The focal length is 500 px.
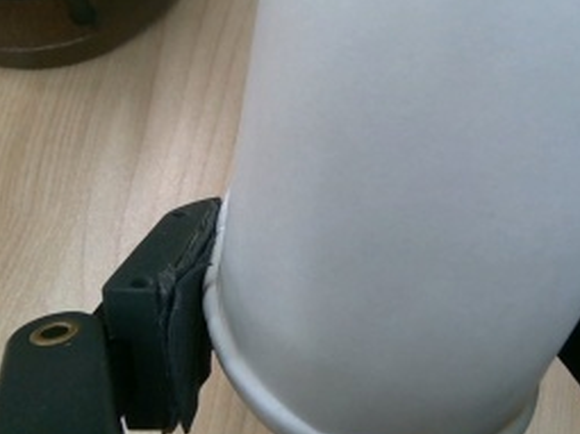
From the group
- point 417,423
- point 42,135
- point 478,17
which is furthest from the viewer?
point 42,135

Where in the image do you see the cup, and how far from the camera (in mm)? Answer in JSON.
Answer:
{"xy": [435, 262], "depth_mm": 56}

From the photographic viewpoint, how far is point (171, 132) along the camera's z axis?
17.7 centimetres

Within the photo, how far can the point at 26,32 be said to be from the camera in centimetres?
17.0

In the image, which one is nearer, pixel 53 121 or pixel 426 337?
pixel 426 337

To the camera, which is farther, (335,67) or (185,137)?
(185,137)

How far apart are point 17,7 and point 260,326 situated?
157 mm

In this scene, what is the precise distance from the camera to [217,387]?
6.17 inches

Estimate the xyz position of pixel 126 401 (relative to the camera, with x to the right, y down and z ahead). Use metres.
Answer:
(-0.025, 0.028, 0.076)

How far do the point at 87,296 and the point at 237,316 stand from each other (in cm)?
10.3

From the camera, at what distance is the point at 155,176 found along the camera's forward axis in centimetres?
17.2

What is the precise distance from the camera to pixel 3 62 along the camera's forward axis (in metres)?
0.174

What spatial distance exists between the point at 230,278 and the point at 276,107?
0.028 m

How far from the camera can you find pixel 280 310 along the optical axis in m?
0.067

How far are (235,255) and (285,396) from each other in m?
0.022

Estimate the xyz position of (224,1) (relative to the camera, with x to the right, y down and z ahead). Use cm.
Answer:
(-2.5, -8.2, 19.1)

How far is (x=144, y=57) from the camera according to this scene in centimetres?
18.3

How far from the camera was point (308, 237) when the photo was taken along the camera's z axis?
6.1 centimetres
